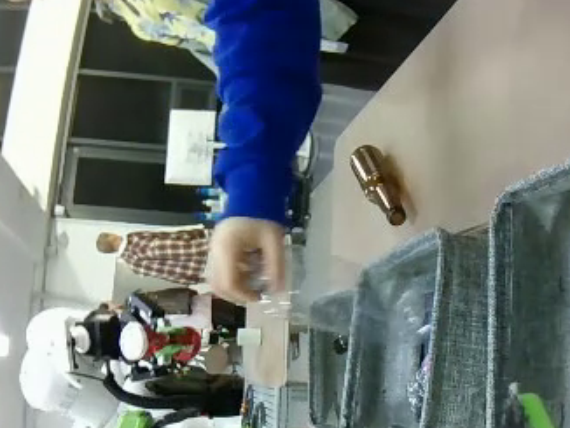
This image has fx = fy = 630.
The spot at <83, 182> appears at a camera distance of 534.2 centimetres.
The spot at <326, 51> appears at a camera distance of 146.1 centimetres.
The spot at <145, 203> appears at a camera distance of 539.1 centimetres.
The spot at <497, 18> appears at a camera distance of 65.7 centimetres.
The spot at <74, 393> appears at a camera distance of 93.8 centimetres.
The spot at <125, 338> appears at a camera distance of 88.9 centimetres.
